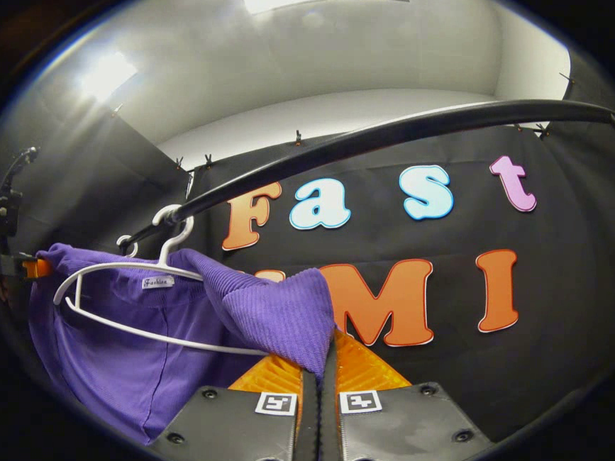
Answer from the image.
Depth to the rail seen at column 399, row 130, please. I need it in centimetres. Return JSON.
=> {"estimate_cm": 12}
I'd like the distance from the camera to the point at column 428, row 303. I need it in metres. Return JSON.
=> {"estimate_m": 0.62}
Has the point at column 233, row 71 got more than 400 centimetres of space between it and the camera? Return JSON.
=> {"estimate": false}
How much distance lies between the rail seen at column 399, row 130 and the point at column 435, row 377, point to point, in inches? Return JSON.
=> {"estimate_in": 32}
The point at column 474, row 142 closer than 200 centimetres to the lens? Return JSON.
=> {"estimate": true}
